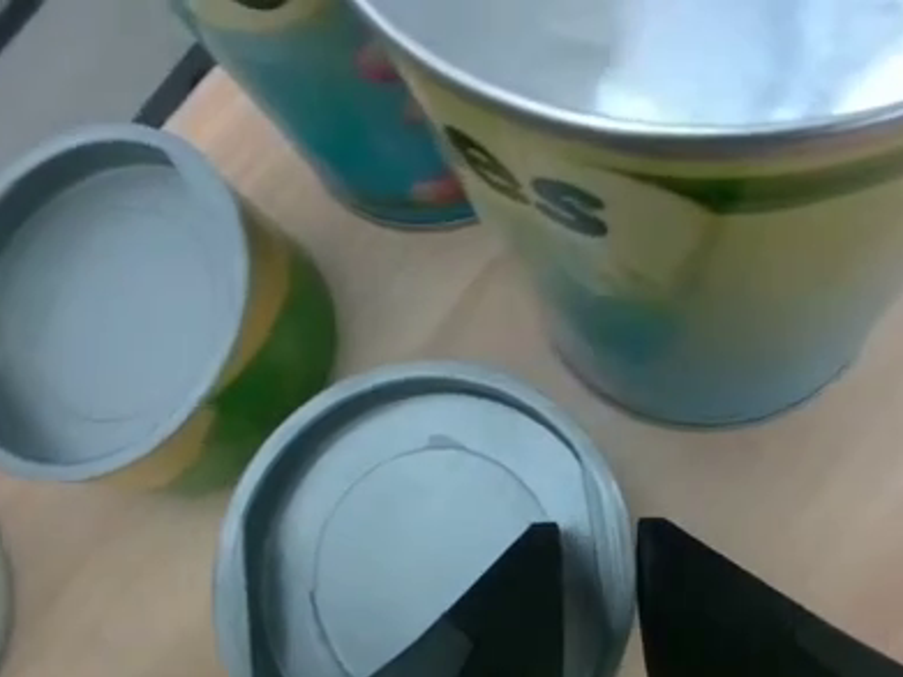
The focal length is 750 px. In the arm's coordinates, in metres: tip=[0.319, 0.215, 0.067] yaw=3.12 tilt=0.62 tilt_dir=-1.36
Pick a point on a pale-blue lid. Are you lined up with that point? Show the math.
Pale-blue lid: pixel (423, 555)
Where the gripper would land if it went straight down: (596, 553)
Gap right in the image ~ -0.026 m
Gap up in the image ~ -0.001 m
Image right, in the arm's axes = (cos(yaw), sin(yaw)) = (cos(3.12), sin(3.12)) = (-1.000, 0.022)
Image up, in the arm's axes = (-sin(yaw), cos(yaw)) = (-0.022, -1.000)
Move = gap right * image right + gap up * image up = -0.026 * (-1.000, 0.022) + (-0.001) * (-0.022, -1.000) = (0.026, 0.000) m
Goal = tip + move = (0.319, 0.215) + (0.026, 0.000) = (0.345, 0.215) m
Distance to move = sqrt(0.026**2 + 0.000**2) = 0.026 m
Lined up (within 0.02 m)? 0.026 >= 0.02, so no
